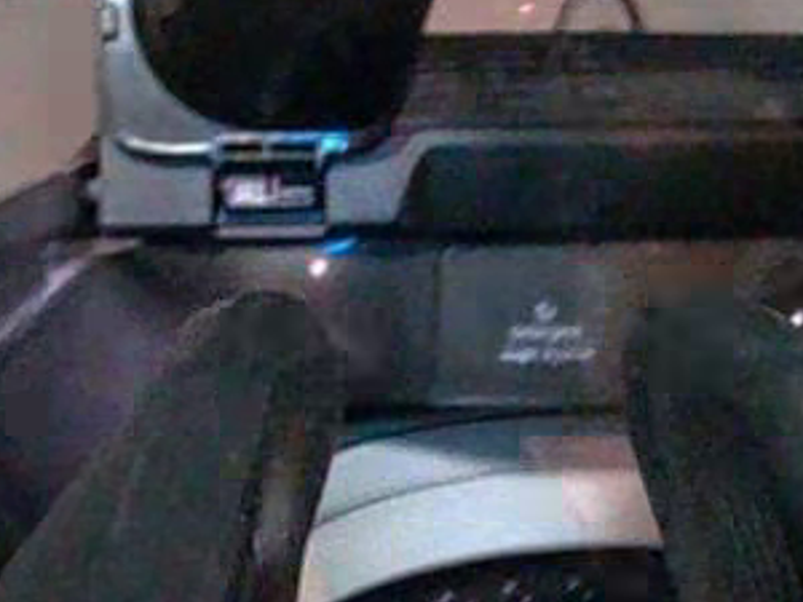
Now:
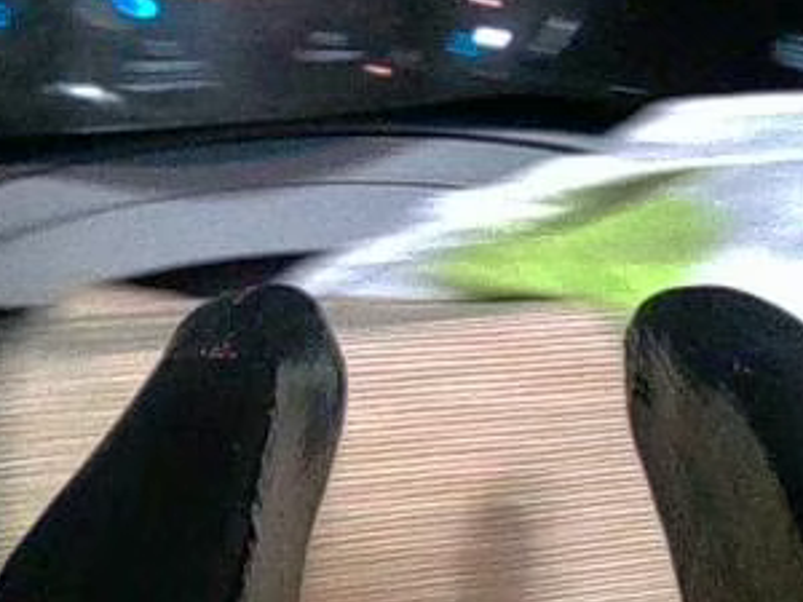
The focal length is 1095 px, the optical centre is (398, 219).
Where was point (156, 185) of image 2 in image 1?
[514, 464]
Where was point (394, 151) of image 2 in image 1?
hidden
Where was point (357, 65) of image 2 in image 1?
hidden
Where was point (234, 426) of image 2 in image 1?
on the gripper
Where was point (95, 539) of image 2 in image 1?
on the gripper
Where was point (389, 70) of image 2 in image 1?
hidden
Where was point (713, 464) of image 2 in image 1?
on the gripper
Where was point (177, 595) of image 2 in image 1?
on the gripper
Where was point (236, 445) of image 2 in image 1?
on the gripper
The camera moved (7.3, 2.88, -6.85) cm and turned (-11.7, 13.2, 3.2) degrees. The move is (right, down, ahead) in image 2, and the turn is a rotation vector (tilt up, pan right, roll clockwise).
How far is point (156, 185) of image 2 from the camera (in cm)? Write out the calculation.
Same point in image 1: (514, 464)
Lens distortion: small
With the camera's turn undone = (514, 464) rotated by (11.7, -13.2, -3.2) degrees = (267, 236)
Parallax in x = 267 - 156 = 111 px
Pixels from centre = 267 - 398 = -131 px
Depth = (focal length * move right - pixels from centre * move ahead) / parallax = (1095 * 7.3 - (-131) * (-6.85)) / 111 = (7993.5 - 897.35) / 111 = 7096.15 / 111 = 63.9 cm
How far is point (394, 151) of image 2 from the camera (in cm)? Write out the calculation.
Same point in image 1: hidden, so can't triangulate
Estimated depth: about 66.9 cm
